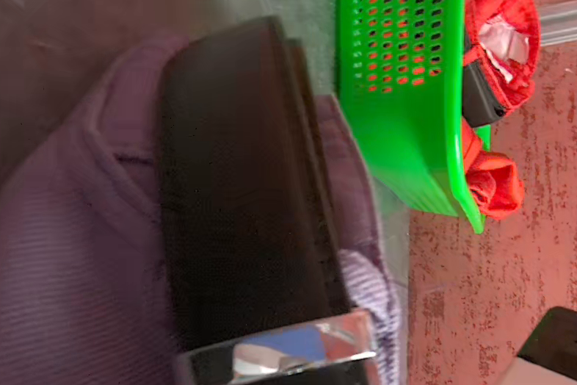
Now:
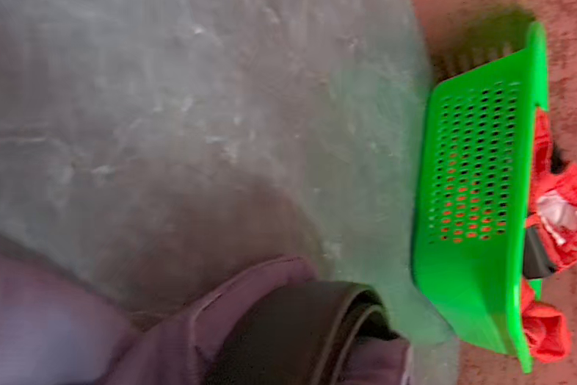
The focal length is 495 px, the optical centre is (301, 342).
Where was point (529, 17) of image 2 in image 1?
out of view
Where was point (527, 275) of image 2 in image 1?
[471, 123]
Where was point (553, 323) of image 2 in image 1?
[504, 174]
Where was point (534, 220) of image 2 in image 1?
[476, 54]
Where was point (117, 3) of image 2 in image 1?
out of view
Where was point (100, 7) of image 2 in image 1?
out of view
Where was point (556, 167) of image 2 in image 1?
out of view
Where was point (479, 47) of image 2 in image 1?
out of view
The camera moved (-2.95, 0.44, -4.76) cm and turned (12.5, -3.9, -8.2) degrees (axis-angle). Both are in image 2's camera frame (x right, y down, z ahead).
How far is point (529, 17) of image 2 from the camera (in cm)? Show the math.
Same point in image 1: out of view, so can't triangulate
Depth ~ 44.8 cm
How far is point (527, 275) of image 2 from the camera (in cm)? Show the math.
Same point in image 1: (471, 123)
Lens distortion: small, but non-square pixels can throw off triangulation
Depth ~ 58.3 cm
